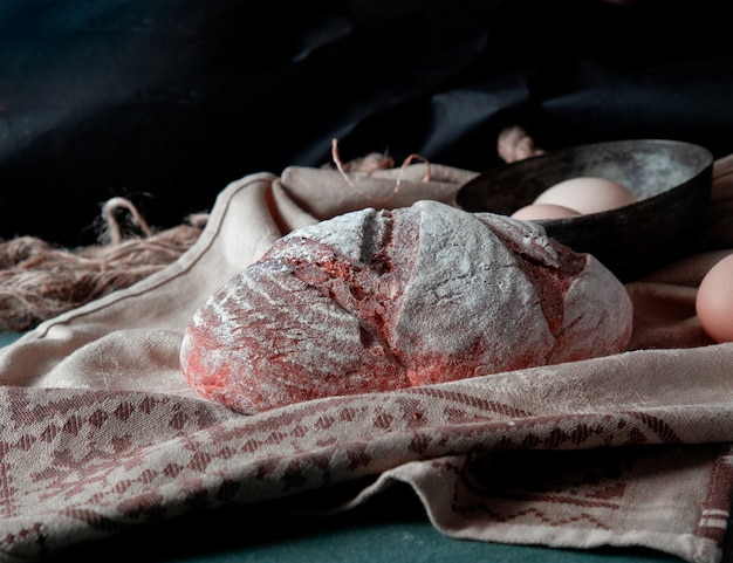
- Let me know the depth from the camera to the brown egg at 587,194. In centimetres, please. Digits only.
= 88.5
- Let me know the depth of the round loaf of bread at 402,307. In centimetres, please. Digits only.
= 72.3
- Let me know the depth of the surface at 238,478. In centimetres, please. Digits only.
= 65.9
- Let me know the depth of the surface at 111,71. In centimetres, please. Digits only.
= 111.3
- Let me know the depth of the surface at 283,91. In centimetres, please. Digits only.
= 113.0
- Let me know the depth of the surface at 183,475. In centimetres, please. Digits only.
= 67.1
